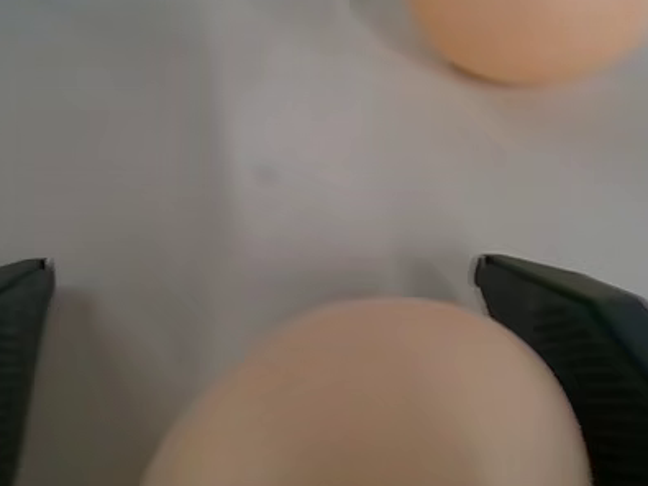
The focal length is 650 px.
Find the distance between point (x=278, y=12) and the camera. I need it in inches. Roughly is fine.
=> 6
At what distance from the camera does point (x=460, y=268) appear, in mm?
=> 119
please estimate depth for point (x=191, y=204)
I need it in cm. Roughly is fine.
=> 12
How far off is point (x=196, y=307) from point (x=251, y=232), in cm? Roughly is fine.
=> 2
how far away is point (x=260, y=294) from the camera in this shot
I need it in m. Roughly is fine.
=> 0.11
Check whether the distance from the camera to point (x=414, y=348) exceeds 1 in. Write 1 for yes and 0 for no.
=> 1
